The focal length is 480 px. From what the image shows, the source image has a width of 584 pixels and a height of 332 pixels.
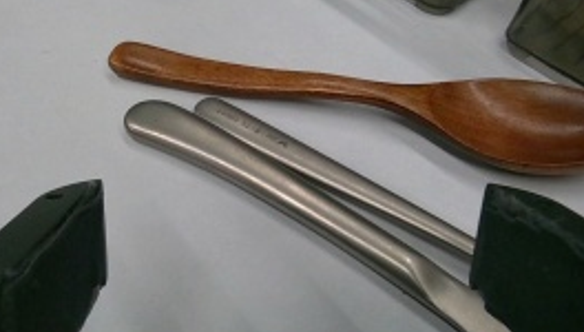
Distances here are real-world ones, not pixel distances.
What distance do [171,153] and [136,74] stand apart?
4.0 cm

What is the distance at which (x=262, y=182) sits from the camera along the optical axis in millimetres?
150

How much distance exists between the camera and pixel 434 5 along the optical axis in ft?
0.71

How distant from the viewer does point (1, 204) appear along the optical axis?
141 millimetres

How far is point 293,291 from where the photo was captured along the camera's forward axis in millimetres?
133

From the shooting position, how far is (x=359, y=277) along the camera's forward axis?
0.14m

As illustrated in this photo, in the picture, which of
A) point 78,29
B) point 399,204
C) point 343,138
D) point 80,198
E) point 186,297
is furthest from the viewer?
point 78,29

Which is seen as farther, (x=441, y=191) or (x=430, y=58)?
(x=430, y=58)

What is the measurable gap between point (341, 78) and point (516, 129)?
2.32 inches

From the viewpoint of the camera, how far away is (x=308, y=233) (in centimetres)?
14.5

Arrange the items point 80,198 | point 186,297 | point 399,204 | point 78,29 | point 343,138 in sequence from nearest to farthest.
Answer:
1. point 80,198
2. point 186,297
3. point 399,204
4. point 343,138
5. point 78,29

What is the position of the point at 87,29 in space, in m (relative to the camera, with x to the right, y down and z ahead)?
(-0.087, -0.058, 0.197)

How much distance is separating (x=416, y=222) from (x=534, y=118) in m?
0.06

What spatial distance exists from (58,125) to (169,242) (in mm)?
65

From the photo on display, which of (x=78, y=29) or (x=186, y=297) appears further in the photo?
(x=78, y=29)

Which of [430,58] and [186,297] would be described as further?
[430,58]

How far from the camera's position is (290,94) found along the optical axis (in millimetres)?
174

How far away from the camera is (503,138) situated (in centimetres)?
16.2

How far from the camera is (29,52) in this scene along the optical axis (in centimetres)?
18.5

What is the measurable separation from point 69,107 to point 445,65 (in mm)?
146

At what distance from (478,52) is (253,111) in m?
0.10

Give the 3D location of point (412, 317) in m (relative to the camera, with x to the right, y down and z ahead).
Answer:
(0.032, 0.041, 0.132)

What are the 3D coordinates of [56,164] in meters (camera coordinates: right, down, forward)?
(-0.079, 0.000, 0.152)
